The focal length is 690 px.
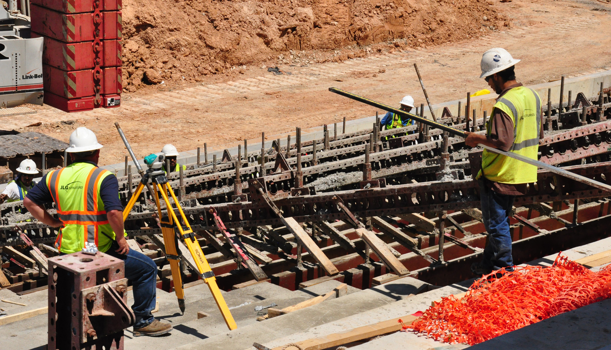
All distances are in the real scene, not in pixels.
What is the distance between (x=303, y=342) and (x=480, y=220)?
13.8 feet

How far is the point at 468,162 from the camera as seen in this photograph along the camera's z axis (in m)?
8.91

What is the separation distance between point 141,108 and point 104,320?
17433 millimetres

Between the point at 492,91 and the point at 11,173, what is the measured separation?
14748 mm

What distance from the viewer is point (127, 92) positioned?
2238 centimetres

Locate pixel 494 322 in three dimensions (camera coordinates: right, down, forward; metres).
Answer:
(1.42, 1.10, 5.19)

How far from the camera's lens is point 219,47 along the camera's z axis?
80.8ft

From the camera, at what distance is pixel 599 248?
7.07 metres

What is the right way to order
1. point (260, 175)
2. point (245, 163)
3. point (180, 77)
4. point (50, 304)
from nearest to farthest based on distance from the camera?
1. point (50, 304)
2. point (260, 175)
3. point (245, 163)
4. point (180, 77)

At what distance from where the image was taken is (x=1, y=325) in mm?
6816

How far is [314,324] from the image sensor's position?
228 inches

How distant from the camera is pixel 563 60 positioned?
88.2 feet

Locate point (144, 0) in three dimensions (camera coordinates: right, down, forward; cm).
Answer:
(-533, -578, 2288)

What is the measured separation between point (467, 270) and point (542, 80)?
706 inches

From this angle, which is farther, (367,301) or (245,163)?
(245,163)

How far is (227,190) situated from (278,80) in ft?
50.5

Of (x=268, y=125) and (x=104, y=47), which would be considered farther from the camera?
(x=268, y=125)

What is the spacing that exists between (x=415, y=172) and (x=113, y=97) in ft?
26.7

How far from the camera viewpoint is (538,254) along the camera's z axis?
355 inches

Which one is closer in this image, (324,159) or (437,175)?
(437,175)

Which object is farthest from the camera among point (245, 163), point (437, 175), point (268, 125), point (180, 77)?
point (180, 77)

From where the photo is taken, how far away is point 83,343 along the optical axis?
4.09 m

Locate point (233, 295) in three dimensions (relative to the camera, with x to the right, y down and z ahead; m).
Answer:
(-0.76, 1.26, 7.24)
